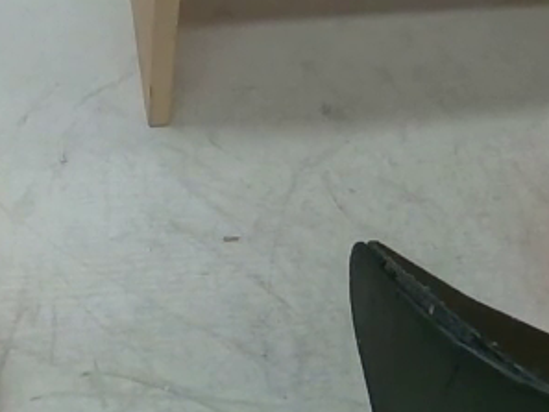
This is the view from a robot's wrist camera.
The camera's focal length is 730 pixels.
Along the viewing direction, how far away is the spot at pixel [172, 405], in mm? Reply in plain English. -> 407 millimetres from the camera.
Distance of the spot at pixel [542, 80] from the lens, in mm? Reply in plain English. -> The spot at pixel [542, 80] sits about 579 millimetres away.
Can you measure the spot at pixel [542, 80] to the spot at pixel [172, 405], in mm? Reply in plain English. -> Somewhere around 375 millimetres.
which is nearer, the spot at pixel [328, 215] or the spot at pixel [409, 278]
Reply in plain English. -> That would be the spot at pixel [409, 278].
